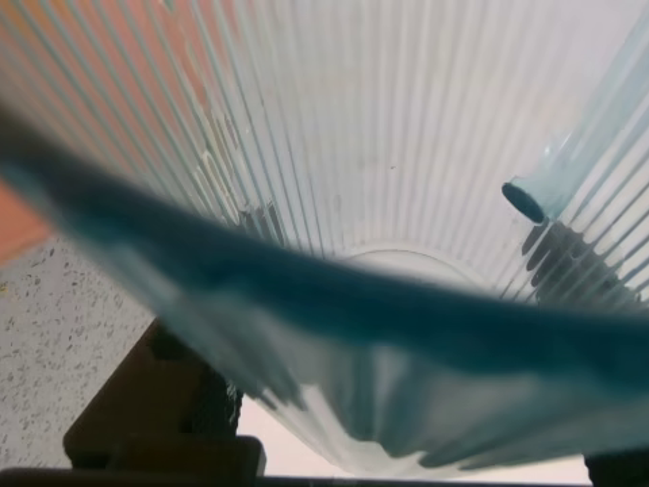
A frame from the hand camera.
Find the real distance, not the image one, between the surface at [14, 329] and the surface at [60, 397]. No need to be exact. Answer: around 7 cm
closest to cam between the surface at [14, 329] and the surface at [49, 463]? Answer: the surface at [14, 329]
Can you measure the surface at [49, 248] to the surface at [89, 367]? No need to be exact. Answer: around 10 cm
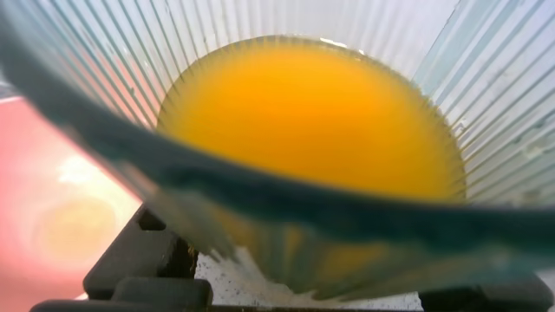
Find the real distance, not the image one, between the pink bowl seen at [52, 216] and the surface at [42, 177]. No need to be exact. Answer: around 3 cm
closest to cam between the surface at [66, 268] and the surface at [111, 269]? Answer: the surface at [111, 269]
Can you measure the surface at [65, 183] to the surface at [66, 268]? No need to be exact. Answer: around 7 cm
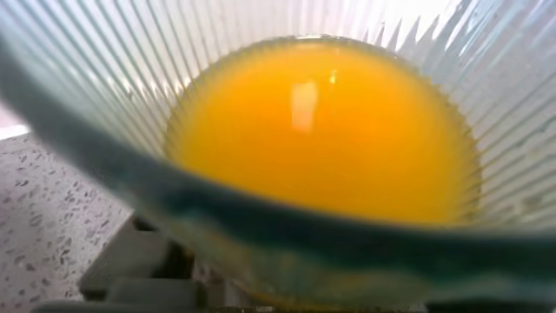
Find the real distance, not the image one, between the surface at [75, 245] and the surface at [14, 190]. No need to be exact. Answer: around 5 cm
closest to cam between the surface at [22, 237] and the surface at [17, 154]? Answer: the surface at [22, 237]
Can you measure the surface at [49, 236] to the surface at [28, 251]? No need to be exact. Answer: around 1 cm
